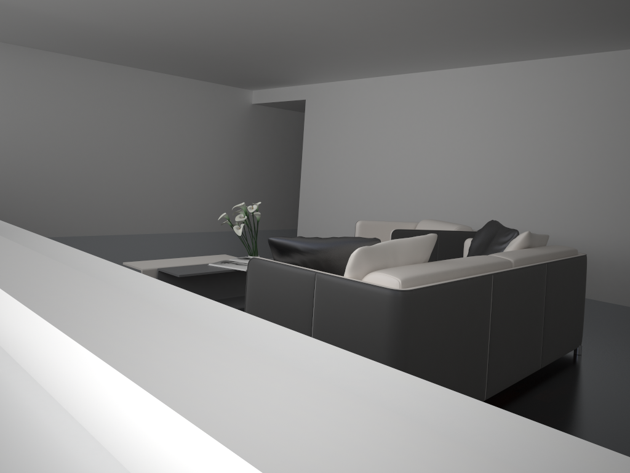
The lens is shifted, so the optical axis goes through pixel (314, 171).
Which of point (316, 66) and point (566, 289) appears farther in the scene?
point (316, 66)

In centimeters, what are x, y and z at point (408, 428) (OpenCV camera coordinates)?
(6, 15, 33)

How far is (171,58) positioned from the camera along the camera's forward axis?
720 cm

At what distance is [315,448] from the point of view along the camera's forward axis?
0.97 feet

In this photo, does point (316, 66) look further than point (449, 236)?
Yes

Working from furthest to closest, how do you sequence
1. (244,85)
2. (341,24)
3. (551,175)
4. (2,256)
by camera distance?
(244,85), (551,175), (341,24), (2,256)

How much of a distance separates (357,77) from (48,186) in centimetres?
451

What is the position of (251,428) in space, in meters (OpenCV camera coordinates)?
(-0.04, 0.15, 0.31)

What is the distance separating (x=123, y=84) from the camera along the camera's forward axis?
800cm

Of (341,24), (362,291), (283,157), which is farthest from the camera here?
(283,157)

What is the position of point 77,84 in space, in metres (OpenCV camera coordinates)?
(-3.31, -1.21, 7.54)

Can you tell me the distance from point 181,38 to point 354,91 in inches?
110

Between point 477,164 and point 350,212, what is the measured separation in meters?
2.11

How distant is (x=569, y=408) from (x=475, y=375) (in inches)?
23.6

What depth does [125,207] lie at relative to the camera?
8094 millimetres

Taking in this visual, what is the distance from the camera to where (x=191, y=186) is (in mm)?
8872

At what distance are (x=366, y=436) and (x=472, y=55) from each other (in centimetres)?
608

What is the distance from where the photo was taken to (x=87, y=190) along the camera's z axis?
7694 millimetres

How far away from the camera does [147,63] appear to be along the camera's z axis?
7.66m

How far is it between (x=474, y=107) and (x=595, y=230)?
6.35ft

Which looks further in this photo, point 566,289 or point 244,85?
point 244,85

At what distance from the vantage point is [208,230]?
9124 mm

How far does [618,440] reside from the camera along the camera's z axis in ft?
7.81
